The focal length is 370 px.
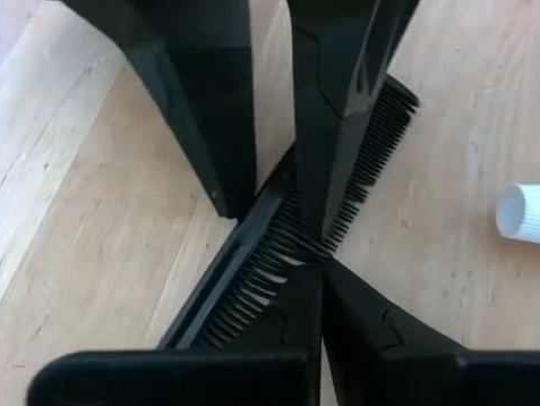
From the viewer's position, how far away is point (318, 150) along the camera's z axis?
85 millimetres

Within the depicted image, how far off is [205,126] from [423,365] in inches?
2.60

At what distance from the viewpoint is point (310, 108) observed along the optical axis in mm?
82

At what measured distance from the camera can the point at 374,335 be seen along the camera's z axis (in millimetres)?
62

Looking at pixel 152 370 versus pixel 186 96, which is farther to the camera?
pixel 186 96

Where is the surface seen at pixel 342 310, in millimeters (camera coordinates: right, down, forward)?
(15, 23, 77)

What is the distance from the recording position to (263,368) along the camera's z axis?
0.116ft

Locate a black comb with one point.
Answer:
[375,152]

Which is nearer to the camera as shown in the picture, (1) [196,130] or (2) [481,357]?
(2) [481,357]

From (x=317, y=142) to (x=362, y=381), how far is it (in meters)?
0.05

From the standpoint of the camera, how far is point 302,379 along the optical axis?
1.42 inches

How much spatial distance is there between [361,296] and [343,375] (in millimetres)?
18

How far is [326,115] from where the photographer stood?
0.266ft

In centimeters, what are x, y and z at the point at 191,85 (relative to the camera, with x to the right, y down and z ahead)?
(-1.7, -2.6, 8.2)

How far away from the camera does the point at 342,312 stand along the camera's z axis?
0.08m

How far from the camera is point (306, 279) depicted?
89 millimetres
